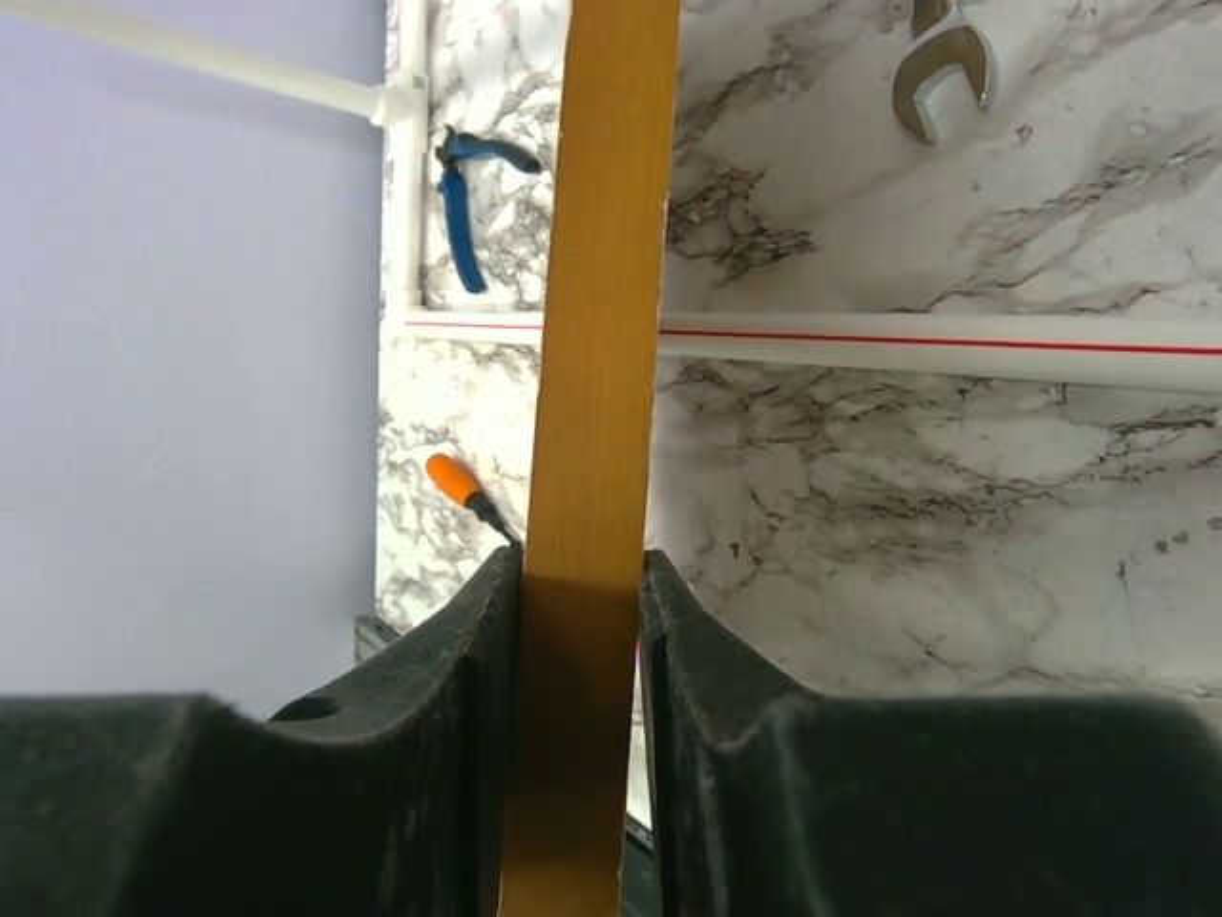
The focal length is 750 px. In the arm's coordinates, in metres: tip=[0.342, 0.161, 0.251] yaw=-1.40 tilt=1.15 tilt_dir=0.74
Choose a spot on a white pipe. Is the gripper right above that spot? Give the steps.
White pipe: at (1110, 352)
Going straight down, the gripper lands at: (1055, 507)
Gap right in the picture ≈ 0.029 m
Gap up in the picture ≈ 0.056 m
Picture right, in the arm's axes = (cos(yaw), sin(yaw)) = (cos(-1.40), sin(-1.40)) = (0.170, -0.985)
Picture up, in the arm's axes = (-sin(yaw), cos(yaw)) = (0.985, 0.170)
Move = gap right * picture right + gap up * picture up = 0.029 * (0.170, -0.985) + 0.056 * (0.985, 0.170) = (0.060, -0.019) m
Goal = tip + move = (0.342, 0.161) + (0.060, -0.019) = (0.402, 0.142) m
Distance to move = sqrt(0.060^2 + (-0.019)^2) = 0.063 m
Lined up (within 0.02 m)? 0.063 >= 0.02, so no
